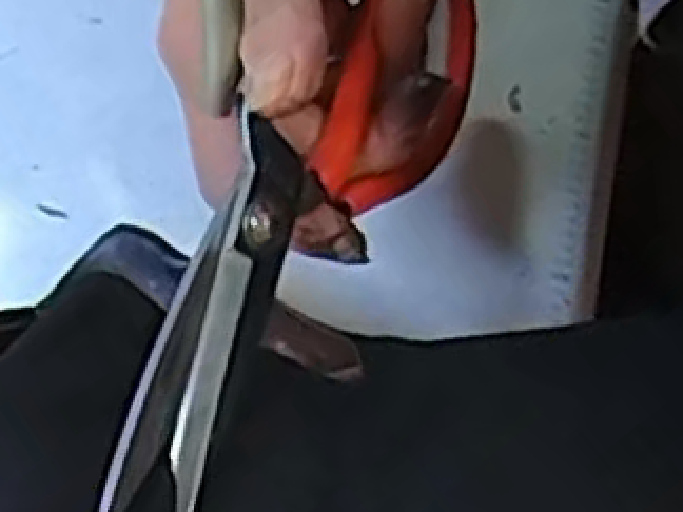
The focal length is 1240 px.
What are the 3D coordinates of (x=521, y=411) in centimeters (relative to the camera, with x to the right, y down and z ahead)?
(4.3, 3.8, 30.3)

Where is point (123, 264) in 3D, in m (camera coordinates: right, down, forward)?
(-0.062, 0.002, 0.351)

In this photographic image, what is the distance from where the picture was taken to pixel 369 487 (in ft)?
0.94

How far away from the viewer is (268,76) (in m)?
0.27

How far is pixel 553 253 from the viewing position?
0.41 meters

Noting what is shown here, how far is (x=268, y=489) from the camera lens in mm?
286

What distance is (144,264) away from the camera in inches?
13.75

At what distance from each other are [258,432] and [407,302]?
4.67 inches

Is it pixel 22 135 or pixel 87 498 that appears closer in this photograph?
pixel 87 498

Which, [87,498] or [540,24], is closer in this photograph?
[87,498]

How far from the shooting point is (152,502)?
0.27m

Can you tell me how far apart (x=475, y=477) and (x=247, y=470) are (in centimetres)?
5.3

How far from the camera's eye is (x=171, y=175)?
1.318 feet

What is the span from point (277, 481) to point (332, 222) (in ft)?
0.23

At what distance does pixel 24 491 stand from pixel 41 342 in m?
0.03

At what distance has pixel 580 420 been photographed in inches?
11.75

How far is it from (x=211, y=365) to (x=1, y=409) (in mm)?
50

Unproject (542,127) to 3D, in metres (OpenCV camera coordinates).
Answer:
(0.067, -0.043, 0.417)

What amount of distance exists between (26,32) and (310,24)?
0.17m

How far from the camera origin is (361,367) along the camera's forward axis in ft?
1.08
